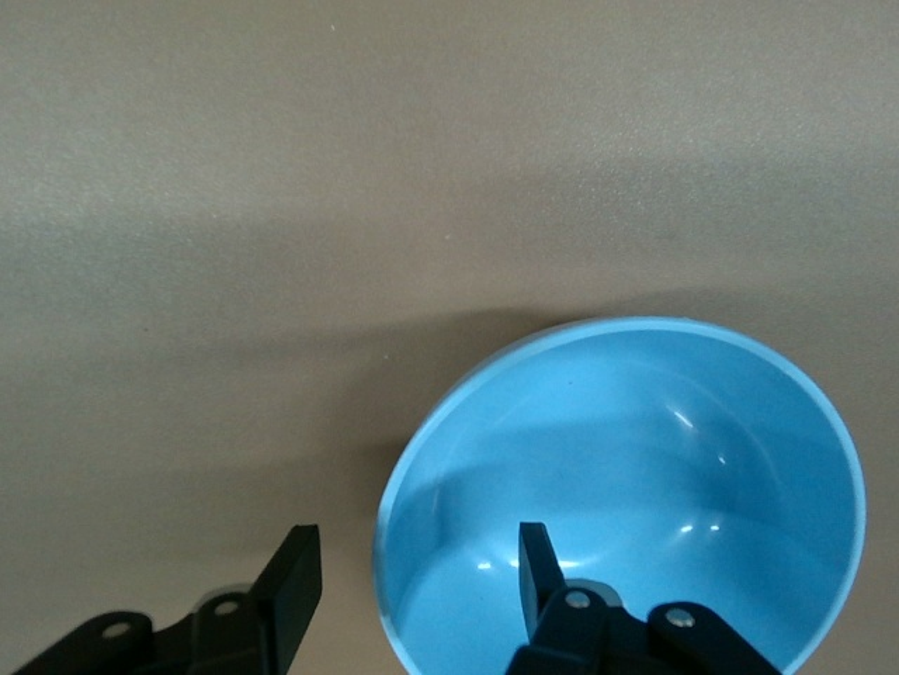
Getting the TCP in line with the bowl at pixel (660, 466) takes 8 cm to the right and 2 cm up.
Projected onto the approach axis, the distance from the fingertips to the bowl comes to 3 cm.
